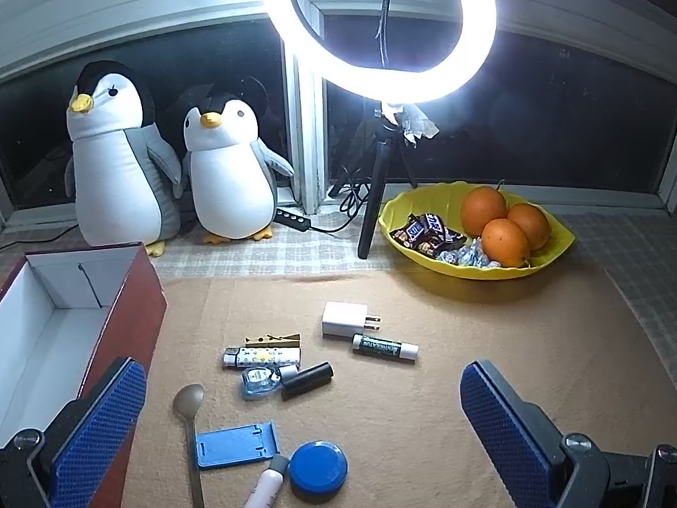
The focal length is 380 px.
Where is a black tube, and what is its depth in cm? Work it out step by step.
Location: (307, 380)
Edge pixels: (281, 390), (332, 370)
Size in pixels = √((332 - 281)² + (390 - 370)²) = 55 px
Physical size ≈ 5.5 cm
Distance from the camera = focal length × physical size / size in pixels = 380 × 5.5 / 55 = 38.0 cm
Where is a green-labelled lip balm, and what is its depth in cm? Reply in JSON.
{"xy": [385, 347], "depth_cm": 38.2}
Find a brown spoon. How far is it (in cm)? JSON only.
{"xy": [194, 444], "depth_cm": 31.2}
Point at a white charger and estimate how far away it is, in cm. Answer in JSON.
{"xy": [341, 320], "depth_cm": 40.5}
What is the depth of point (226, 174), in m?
0.501
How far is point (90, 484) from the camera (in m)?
0.069
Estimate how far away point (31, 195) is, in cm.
66.4
